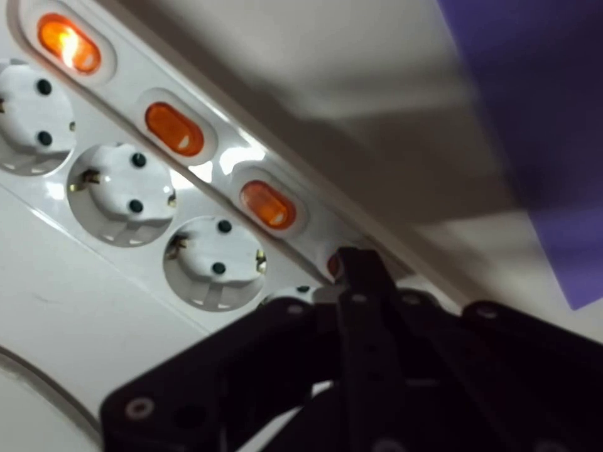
- Can you estimate how far point (x=601, y=98) is from the spot at (x=70, y=43)? Roughly is fine.
- 199 mm
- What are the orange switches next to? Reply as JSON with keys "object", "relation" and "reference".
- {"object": "orange switches", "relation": "next to", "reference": "round power sockets"}
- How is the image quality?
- Slightly soft, with glare and dark shadows.
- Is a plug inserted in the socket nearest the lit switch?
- No, that socket is empty.
